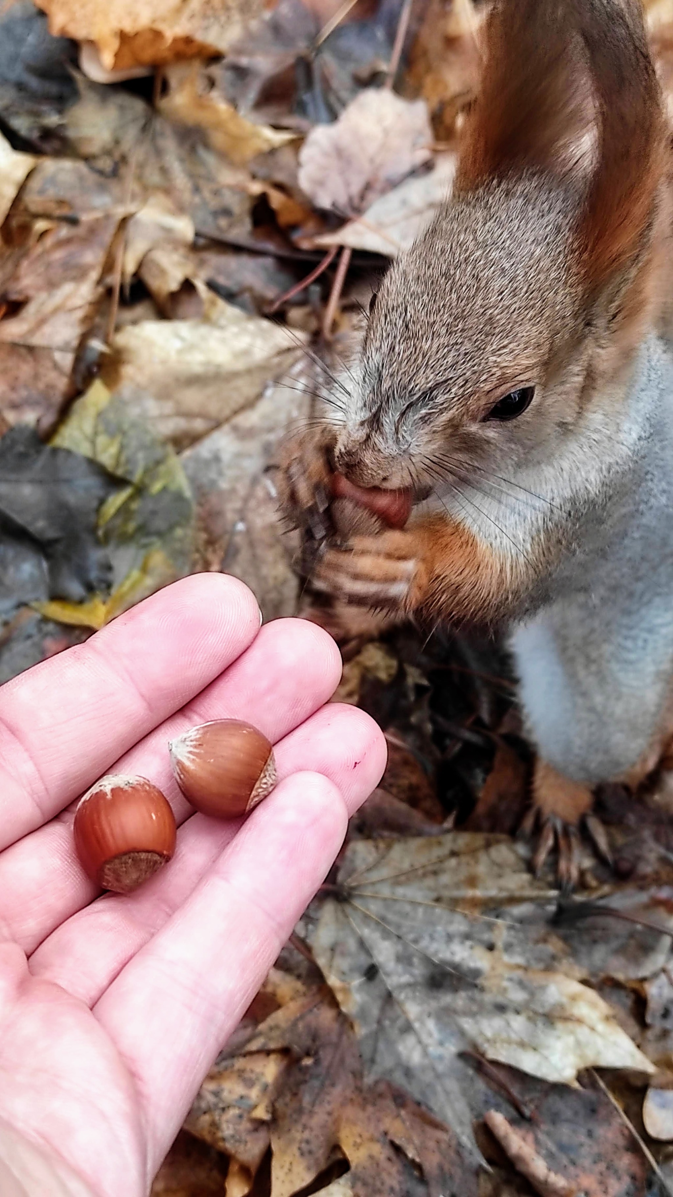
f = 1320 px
Question: How wide must the gripper open to fit around the hazelnut at (124, 832)? A rough figure will do.
Answer: 0.02 metres

Question: So how far away from us is the hazelnut at (124, 832) in this picture? A rough figure will do.
Answer: 0.23 metres

Question: Kindly provide the distance between the hazelnut at (124, 832) and the fallen leaf at (459, 971). A rough figure will do.
Answer: 0.09 metres

Question: I want to know how far the fallen leaf at (459, 971) is from the camera. A rough figure will do.
Answer: 0.28 metres

